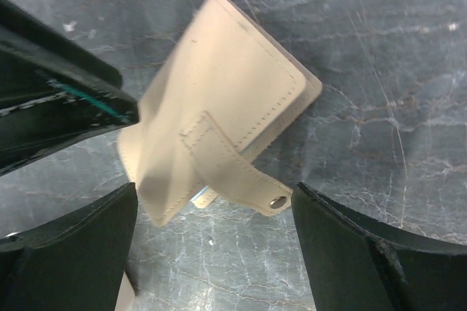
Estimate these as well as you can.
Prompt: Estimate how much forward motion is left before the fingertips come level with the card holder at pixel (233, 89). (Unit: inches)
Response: about 0.8 in

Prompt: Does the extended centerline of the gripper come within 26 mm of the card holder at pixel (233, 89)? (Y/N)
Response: N

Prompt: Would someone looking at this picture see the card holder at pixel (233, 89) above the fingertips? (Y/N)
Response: Y

